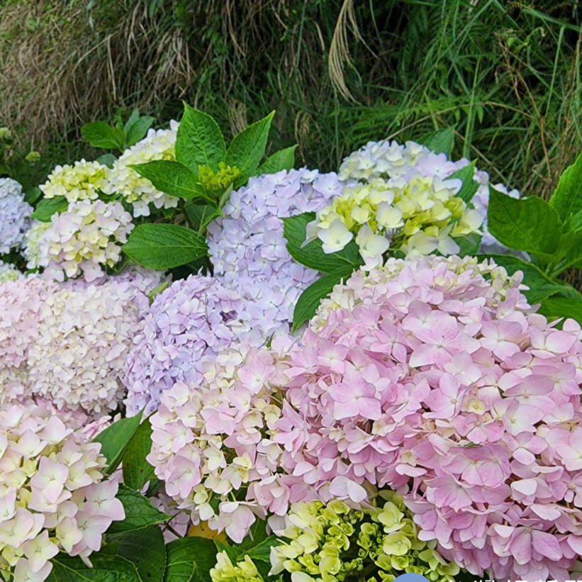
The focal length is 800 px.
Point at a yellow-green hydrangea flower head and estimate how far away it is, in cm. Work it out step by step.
Pixel: (396, 217)
Endpoints: (306, 227), (481, 212)
Size in pixels = √((481 - 306)² + (227 - 212)²) = 176 px
True size ≈ 16.4 cm
Depth = focal length · true size / size in pixels = 800 · 16.4 / 176 = 74.5 cm
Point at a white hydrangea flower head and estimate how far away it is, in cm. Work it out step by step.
Pixel: (79, 239)
Endpoints: (28, 262), (130, 218)
Size in pixels = √((130 - 28)² + (262 - 218)²) = 111 px
True size ≈ 13.4 cm
Depth = focal length · true size / size in pixels = 800 · 13.4 / 111 = 96.6 cm
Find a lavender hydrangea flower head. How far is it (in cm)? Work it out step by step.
Pixel: (196, 332)
Endpoints: (124, 380), (269, 286)
Size in pixels = √((269 - 124)² + (380 - 286)²) = 173 px
True size ≈ 17.5 cm
Depth = focal length · true size / size in pixels = 800 · 17.5 / 173 = 80.9 cm
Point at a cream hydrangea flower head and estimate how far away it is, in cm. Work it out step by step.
Pixel: (134, 179)
Endpoints: (134, 215), (174, 120)
Size in pixels = √((174 - 134)² + (215 - 120)²) = 103 px
True size ≈ 12.6 cm
Depth = focal length · true size / size in pixels = 800 · 12.6 / 103 = 97.9 cm
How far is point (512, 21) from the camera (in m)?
1.20
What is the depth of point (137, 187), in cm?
95.8
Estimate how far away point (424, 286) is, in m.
0.62
